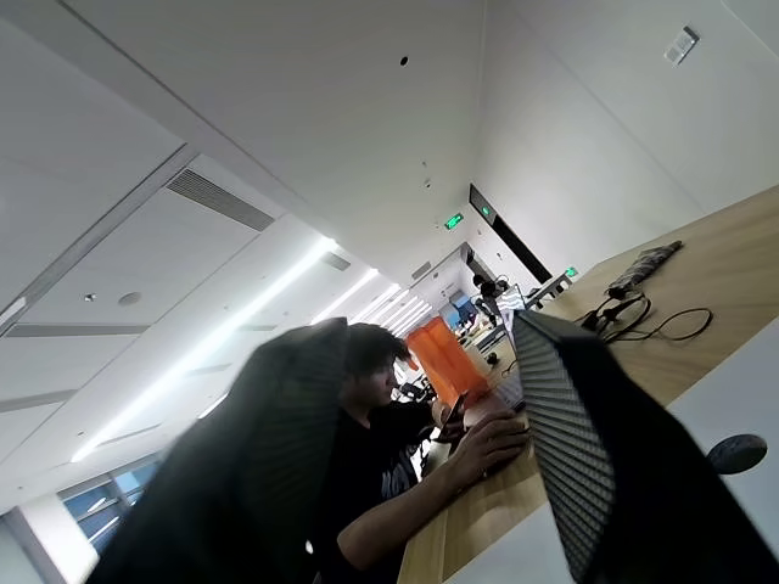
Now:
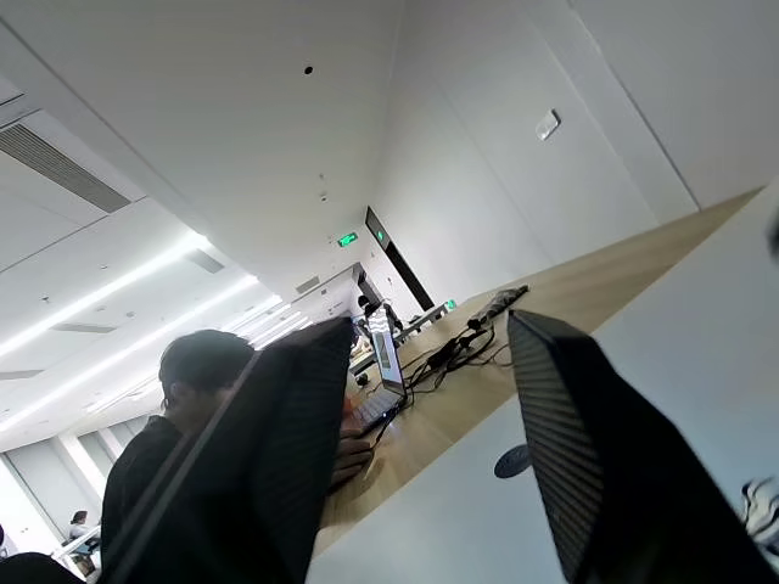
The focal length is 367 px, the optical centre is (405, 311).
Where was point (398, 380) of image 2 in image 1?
hidden
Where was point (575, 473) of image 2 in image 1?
on the gripper
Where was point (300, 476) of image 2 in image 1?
on the gripper
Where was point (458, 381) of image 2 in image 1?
hidden
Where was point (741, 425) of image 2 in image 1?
out of view
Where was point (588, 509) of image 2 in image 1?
on the gripper
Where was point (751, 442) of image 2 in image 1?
out of view
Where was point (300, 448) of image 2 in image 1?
on the gripper
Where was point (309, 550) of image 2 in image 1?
on the gripper
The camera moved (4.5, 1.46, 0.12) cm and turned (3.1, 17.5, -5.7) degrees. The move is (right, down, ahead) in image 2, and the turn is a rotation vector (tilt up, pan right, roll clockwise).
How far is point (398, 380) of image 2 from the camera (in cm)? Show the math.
In image 1: hidden, so can't triangulate
Depth ≈ 92.8 cm
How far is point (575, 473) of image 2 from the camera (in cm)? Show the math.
In image 1: it moves with the camera, so can't triangulate
Depth ≈ 6.3 cm
